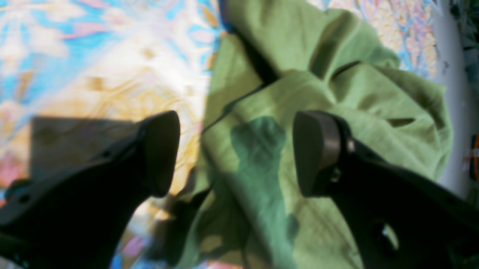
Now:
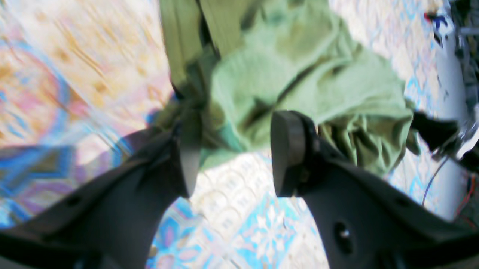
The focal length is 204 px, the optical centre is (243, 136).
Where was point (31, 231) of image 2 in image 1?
on the gripper
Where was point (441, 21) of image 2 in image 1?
out of view
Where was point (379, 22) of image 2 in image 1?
out of view
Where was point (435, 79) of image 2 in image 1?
[432, 50]
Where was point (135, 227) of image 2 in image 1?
on the gripper
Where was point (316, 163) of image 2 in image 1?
on the gripper
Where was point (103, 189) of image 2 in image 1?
on the gripper
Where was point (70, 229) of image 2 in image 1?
on the gripper
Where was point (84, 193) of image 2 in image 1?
on the gripper
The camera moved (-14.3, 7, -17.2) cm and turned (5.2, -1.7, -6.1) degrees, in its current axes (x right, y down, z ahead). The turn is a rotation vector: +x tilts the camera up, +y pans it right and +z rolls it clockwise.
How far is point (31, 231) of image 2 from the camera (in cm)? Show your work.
Same point in image 1: it moves with the camera, so can't triangulate
Depth ≈ 4.6 cm
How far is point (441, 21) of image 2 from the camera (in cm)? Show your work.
Same point in image 1: out of view, so can't triangulate
Depth ≈ 69.6 cm
